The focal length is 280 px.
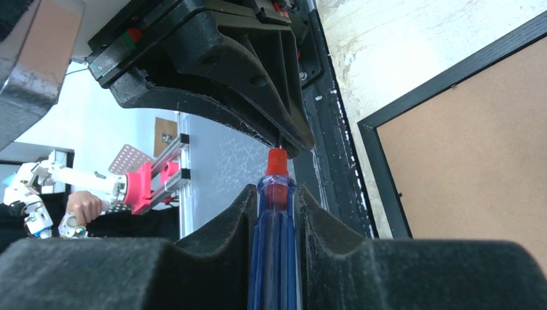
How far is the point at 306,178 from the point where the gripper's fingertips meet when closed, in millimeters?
295

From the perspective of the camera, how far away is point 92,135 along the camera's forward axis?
2522mm

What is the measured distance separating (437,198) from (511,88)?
117 mm

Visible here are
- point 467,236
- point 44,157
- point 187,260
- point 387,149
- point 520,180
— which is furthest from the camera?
point 44,157

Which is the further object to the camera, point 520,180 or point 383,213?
point 383,213

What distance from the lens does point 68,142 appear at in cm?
237.6

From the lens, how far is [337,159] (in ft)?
1.324

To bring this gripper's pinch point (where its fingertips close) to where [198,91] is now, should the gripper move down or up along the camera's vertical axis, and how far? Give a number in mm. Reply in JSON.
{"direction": "up", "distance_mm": 48}

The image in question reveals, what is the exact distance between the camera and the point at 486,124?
0.255 m

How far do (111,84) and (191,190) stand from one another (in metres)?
0.676

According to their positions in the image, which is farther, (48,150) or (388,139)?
(48,150)

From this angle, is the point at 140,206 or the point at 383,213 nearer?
the point at 383,213

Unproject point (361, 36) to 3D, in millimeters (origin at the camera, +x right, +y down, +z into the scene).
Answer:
(119, -177, 401)

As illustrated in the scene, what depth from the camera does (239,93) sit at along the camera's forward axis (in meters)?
0.143

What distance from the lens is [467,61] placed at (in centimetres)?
27.0

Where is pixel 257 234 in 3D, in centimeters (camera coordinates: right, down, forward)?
(-0.9, 3.2, 12.0)

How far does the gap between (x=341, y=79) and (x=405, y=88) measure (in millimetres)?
106

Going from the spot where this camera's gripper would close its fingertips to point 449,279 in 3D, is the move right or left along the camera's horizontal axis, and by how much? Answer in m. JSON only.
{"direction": "right", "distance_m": 0.021}

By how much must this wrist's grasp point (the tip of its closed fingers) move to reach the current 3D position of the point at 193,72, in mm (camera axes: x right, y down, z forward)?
(-33, -50, -37)

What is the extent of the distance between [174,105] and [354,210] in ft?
0.965

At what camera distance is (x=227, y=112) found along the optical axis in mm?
154

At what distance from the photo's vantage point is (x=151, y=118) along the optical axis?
293.5 cm

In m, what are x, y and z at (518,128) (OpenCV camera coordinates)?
(0.206, -0.027, 0.237)

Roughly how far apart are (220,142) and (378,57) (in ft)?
1.377

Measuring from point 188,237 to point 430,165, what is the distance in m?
0.280

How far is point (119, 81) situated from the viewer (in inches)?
4.59

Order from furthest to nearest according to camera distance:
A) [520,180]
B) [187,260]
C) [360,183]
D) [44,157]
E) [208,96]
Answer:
1. [44,157]
2. [360,183]
3. [520,180]
4. [208,96]
5. [187,260]
